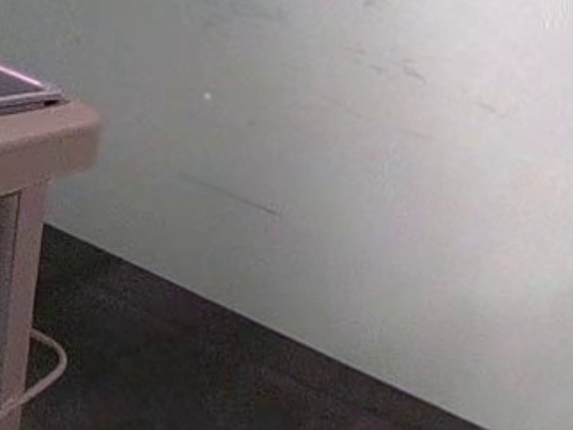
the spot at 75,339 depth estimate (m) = 0.373
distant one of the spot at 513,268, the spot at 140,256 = spot at 140,256
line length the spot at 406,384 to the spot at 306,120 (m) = 0.303
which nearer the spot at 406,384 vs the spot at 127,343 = spot at 127,343
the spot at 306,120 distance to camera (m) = 0.714
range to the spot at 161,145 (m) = 0.780
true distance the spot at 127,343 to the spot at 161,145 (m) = 0.426
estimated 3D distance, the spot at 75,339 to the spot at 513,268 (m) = 0.452
